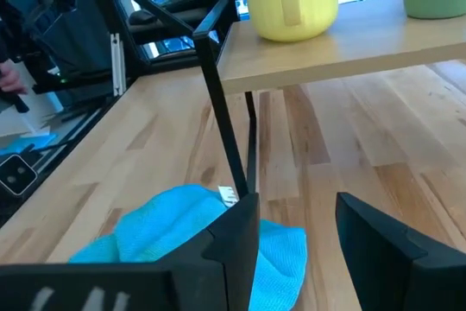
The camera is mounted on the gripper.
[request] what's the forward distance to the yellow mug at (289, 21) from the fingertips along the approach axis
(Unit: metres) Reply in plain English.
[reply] For the fingertips to be even with the yellow mug at (289, 21), the arm must advance 0.143m.
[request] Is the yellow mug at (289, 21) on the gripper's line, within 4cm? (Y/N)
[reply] N.
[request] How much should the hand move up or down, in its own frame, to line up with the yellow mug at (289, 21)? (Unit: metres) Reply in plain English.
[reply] In the gripper frame, the vertical correction needed to align with the yellow mug at (289, 21) is 0.078m up.
